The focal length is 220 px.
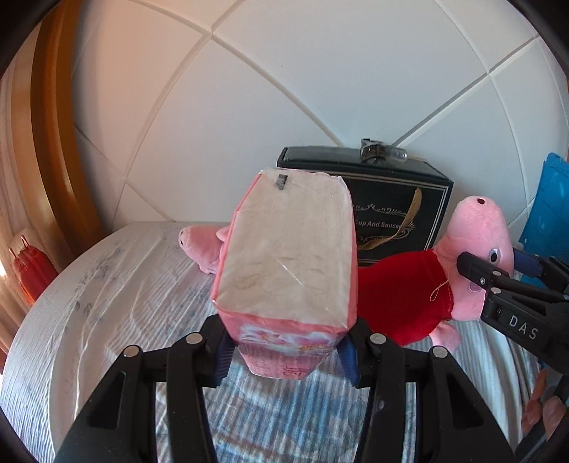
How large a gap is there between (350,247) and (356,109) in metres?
0.356

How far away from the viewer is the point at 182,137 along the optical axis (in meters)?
0.388

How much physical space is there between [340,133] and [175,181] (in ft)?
1.211

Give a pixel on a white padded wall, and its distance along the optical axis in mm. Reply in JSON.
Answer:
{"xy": [320, 88], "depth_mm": 314}

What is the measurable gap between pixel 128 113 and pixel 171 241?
335 millimetres

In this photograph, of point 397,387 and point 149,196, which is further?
point 149,196

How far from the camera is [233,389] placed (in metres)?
0.204

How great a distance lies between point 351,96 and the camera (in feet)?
1.026

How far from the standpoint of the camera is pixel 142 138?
0.391 m

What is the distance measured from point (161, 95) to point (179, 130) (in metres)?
0.097

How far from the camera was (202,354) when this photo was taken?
7.1 cm

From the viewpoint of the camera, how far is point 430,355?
2.42 inches

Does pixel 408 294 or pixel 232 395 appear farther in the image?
pixel 232 395

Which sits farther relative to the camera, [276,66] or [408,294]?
[276,66]

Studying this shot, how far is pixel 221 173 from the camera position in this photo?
42.9cm

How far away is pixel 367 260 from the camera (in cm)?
35.1

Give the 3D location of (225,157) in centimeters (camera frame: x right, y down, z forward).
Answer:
(-11.5, -16.5, 40.8)

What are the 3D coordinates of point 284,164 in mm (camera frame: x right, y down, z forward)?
(2, -103, 284)
